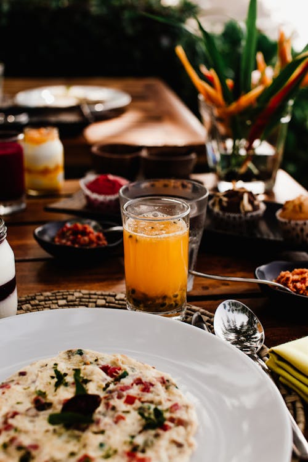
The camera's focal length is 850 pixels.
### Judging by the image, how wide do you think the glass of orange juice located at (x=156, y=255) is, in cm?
Maybe 6.2 centimeters.

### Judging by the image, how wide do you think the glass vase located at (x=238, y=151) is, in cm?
Maybe 14.2 centimeters.

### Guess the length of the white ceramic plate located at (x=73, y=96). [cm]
Roughly 25.2 centimeters.

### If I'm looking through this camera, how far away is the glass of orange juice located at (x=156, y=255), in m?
It's 0.832 meters away.

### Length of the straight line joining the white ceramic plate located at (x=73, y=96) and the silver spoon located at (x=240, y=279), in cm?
Around 109.6 centimeters.

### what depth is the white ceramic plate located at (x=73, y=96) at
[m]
Somewhere near 1.870 meters.

